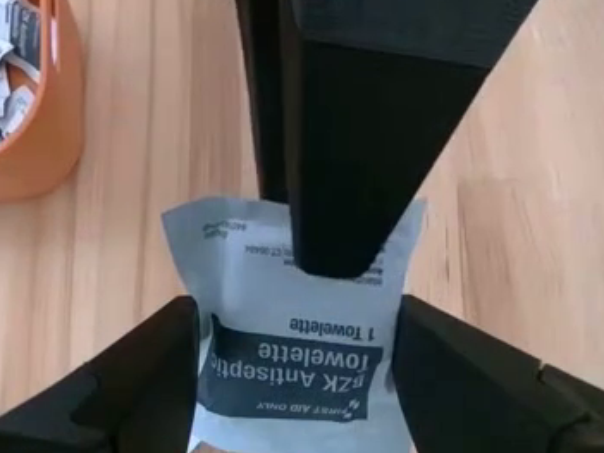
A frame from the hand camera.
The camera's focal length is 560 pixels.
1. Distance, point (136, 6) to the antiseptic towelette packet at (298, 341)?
0.279 m
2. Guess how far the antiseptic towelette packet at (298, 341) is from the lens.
0.104 m
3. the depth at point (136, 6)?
0.318 m
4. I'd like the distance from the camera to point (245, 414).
0.109 m
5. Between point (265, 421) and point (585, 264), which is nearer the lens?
point (265, 421)
